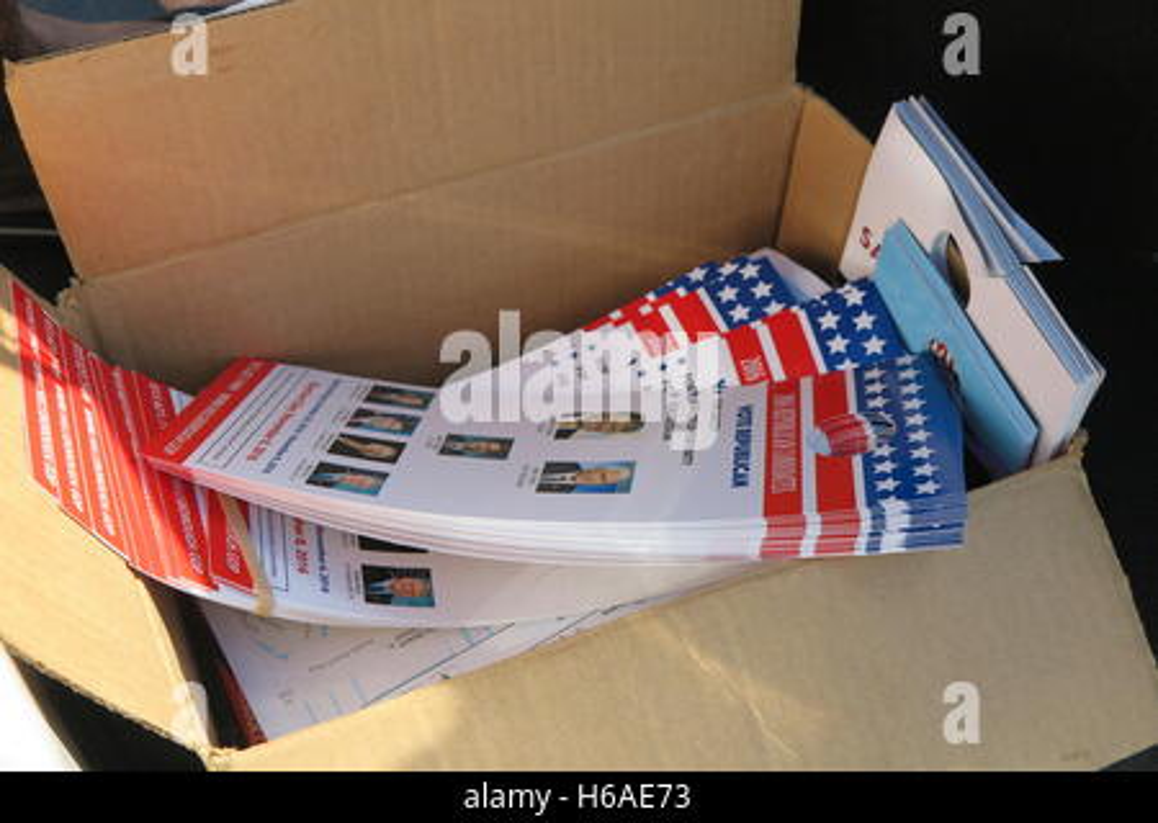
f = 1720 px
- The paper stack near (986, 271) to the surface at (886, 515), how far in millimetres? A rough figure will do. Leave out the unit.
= 105
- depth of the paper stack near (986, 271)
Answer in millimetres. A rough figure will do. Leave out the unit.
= 630
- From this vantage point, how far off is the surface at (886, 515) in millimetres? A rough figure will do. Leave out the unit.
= 591
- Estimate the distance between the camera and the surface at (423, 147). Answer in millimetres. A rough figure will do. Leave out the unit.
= 708
